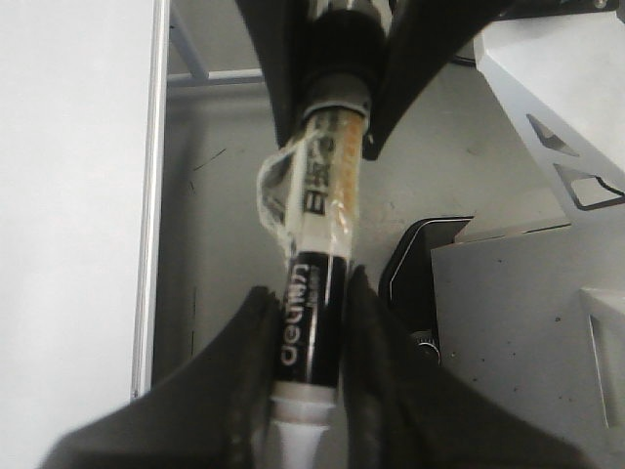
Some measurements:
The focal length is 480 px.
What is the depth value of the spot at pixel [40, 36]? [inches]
About 14.2 inches
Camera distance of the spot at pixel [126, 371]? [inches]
About 14.8 inches
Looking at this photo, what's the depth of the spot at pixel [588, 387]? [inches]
About 19.4 inches
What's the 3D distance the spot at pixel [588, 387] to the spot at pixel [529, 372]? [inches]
About 3.8 inches
